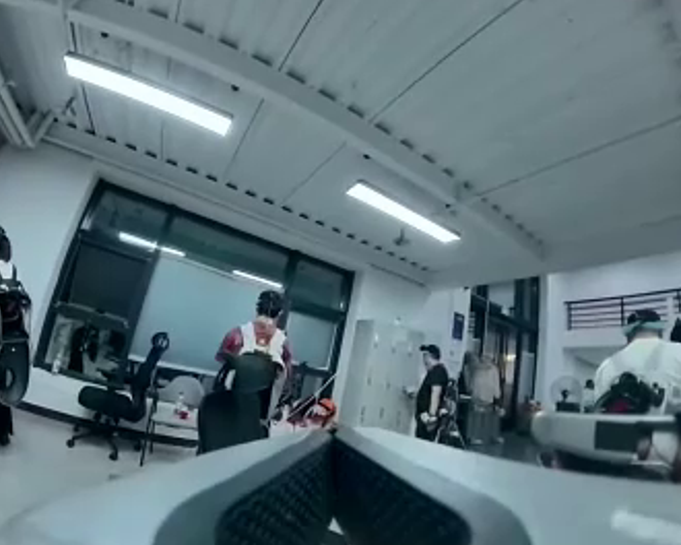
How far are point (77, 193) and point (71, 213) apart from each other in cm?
23.4

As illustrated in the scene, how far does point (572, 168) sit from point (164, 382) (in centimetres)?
439.2

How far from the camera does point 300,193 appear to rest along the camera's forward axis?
10.713 feet

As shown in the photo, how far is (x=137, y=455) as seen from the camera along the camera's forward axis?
7.106 feet

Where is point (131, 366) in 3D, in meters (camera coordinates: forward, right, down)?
(2.880, -2.254, 1.027)

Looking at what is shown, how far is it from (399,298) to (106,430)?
389.7 cm

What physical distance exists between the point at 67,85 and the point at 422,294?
5.057 meters

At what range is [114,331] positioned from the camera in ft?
9.379

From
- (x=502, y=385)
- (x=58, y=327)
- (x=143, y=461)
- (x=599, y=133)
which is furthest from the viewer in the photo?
(x=502, y=385)

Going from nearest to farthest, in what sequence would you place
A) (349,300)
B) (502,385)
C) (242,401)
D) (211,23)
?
(242,401)
(211,23)
(349,300)
(502,385)

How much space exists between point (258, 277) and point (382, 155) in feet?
7.739

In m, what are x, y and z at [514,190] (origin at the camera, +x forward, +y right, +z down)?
(2.486, 1.520, -0.705)

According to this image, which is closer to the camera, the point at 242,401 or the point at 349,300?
the point at 242,401

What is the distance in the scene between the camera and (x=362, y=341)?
3803 millimetres

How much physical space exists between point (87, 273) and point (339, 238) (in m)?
3.037

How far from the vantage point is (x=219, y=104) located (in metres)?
2.120

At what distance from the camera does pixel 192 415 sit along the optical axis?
245.7cm

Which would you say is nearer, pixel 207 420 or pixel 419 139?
pixel 207 420

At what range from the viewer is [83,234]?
277.7 cm

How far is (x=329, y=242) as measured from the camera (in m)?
3.951

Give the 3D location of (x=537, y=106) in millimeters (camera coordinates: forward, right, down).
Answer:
(1638, 1237, -1030)

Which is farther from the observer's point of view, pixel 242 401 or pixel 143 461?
pixel 143 461

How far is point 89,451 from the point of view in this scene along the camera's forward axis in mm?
1878
